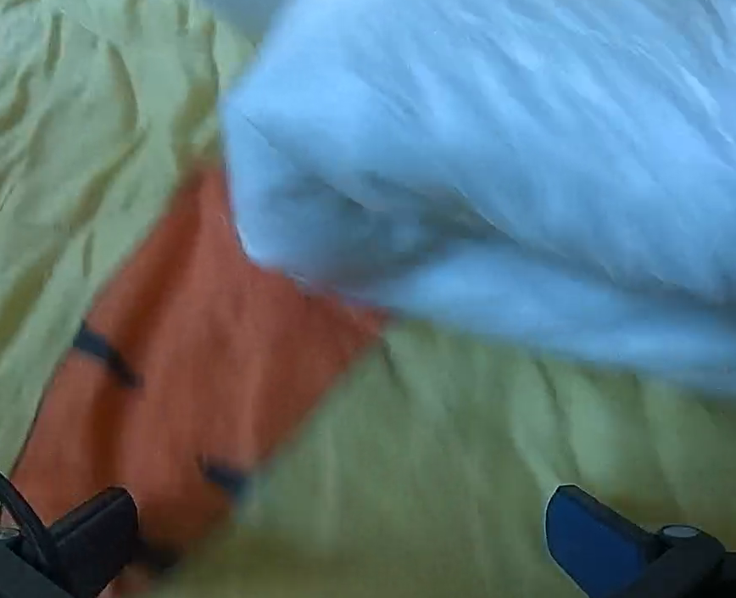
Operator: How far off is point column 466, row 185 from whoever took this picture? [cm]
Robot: 12.4 cm
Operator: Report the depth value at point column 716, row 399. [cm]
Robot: 18.0 cm
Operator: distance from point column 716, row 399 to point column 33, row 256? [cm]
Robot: 23.2 cm
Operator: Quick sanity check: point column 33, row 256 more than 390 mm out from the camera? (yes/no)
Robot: No
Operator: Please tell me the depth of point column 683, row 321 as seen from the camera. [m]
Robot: 0.156 m
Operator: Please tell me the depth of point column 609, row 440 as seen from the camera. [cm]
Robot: 17.1 cm
